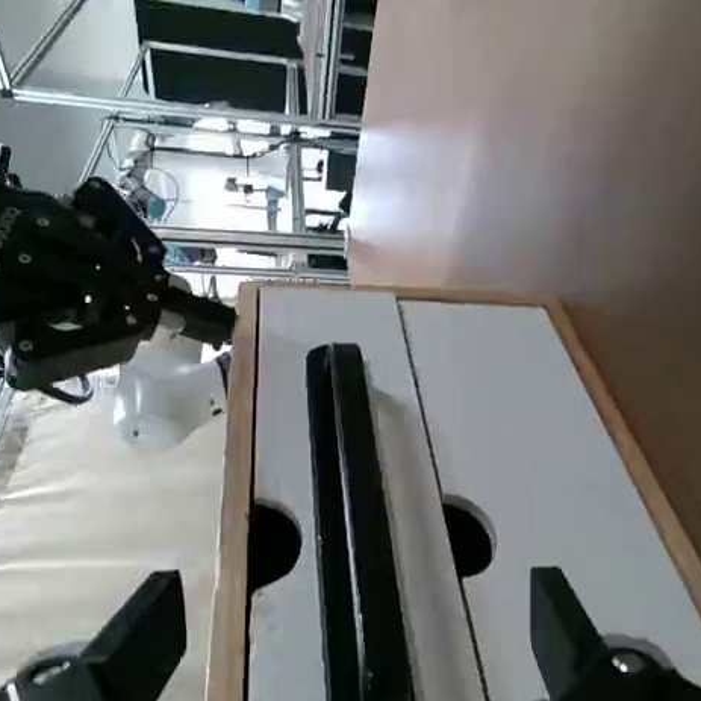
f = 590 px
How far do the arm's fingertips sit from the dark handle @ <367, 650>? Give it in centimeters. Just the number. 3.7
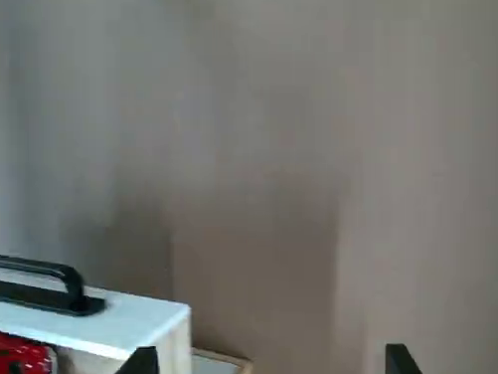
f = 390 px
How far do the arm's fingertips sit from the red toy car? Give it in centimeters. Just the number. 27.4
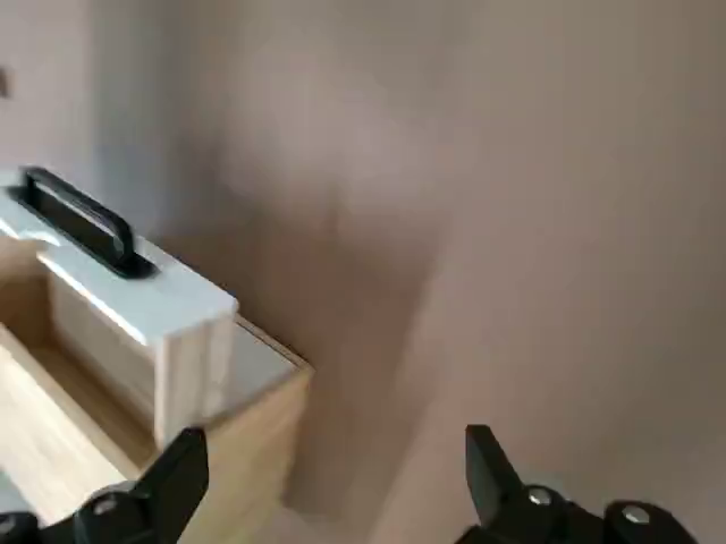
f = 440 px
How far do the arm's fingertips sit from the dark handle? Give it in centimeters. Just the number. 40.9
